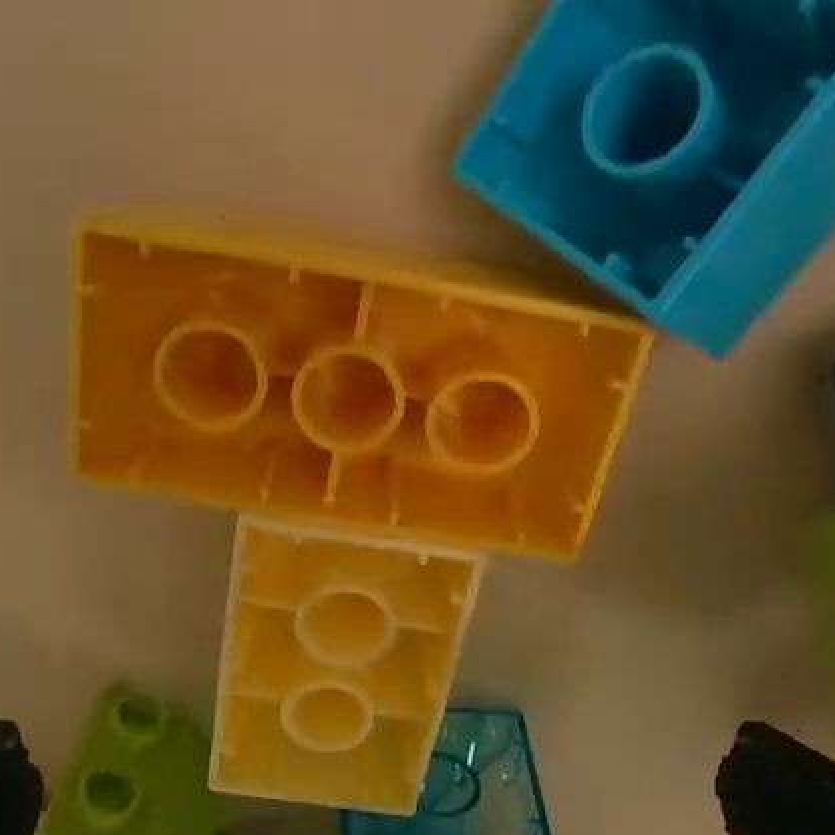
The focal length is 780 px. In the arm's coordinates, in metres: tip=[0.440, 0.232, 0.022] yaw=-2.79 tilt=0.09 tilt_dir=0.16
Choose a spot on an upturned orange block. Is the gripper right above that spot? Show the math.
Upturned orange block: at (171, 452)
Where the gripper would land: (384, 673)
Offset right in the image ≈ -0.027 m
Offset up in the image ≈ 0.034 m
Image right, in the arm's axes = (cos(yaw), sin(yaw)) = (cos(-2.79), sin(-2.79)) = (-0.939, -0.344)
Image up, in the arm's axes = (-sin(yaw), cos(yaw)) = (0.344, -0.939)
Move = offset right · image right + offset up · image up = -0.027 · (-0.939, -0.344) + 0.034 · (0.344, -0.939) = (0.037, -0.023) m
Goal = tip + move = (0.440, 0.232) + (0.037, -0.023) = (0.477, 0.209) m
Length of the move = √(0.037² + (-0.023)²) = 0.044 m
Lined up (within 0.02 m)? 0.044 ≥ 0.02, so no
